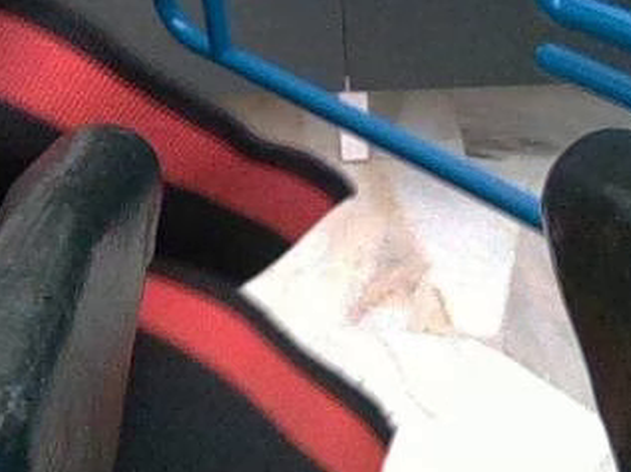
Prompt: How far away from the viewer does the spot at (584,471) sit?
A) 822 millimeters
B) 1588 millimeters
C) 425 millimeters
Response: A)

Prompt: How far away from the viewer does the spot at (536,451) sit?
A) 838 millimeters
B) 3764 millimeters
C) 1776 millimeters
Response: A)

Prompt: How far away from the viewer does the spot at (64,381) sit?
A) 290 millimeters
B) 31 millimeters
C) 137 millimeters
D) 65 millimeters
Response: D)

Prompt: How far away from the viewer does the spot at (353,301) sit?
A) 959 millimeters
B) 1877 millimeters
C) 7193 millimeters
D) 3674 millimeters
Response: A)

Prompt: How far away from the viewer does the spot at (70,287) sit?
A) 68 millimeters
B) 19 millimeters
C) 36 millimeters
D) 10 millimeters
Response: A)

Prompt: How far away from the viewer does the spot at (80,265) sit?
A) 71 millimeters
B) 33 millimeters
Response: A)

